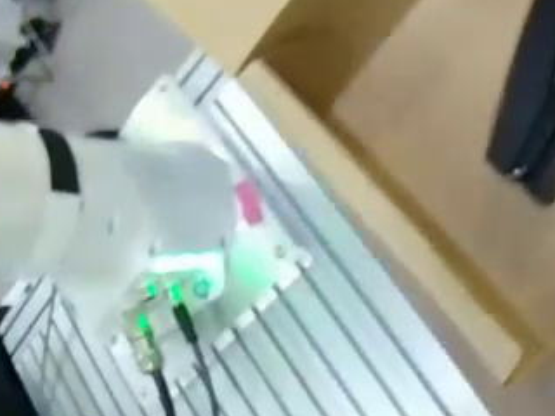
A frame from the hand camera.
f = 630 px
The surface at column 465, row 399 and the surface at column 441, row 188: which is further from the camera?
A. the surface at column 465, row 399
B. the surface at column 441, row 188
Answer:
A.
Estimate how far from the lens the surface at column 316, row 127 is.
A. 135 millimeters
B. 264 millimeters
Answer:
B.
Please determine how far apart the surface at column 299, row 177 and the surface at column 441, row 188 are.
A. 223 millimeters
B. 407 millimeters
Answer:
A.
